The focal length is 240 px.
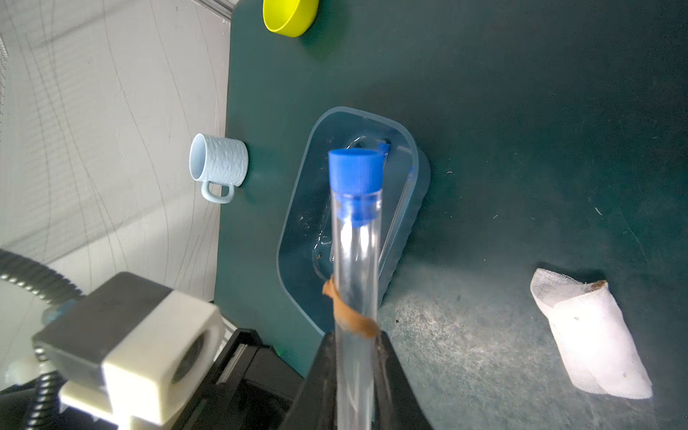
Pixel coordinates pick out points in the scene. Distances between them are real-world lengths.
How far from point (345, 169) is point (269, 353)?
13.2 centimetres

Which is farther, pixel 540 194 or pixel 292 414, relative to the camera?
pixel 540 194

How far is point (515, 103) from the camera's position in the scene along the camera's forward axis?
0.235 m

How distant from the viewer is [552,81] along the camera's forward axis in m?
0.219

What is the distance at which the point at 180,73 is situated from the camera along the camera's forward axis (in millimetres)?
558

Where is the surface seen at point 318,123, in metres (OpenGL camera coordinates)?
(-0.040, 0.105, -0.311)

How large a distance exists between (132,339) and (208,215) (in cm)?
60.0

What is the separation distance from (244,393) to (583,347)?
25.0cm

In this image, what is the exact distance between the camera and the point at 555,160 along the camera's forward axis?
0.706 feet

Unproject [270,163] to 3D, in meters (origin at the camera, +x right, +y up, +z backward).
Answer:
(-0.162, 0.089, -0.489)

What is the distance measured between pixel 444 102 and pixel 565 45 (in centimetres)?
10.6

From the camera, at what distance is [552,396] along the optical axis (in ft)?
0.690

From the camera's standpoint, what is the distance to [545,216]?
0.715ft

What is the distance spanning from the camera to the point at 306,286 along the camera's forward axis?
0.350m

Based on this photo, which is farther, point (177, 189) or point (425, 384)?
point (177, 189)

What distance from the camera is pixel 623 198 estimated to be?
18.9cm

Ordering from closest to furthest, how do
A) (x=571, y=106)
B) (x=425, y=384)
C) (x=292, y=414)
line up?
1. (x=292, y=414)
2. (x=571, y=106)
3. (x=425, y=384)
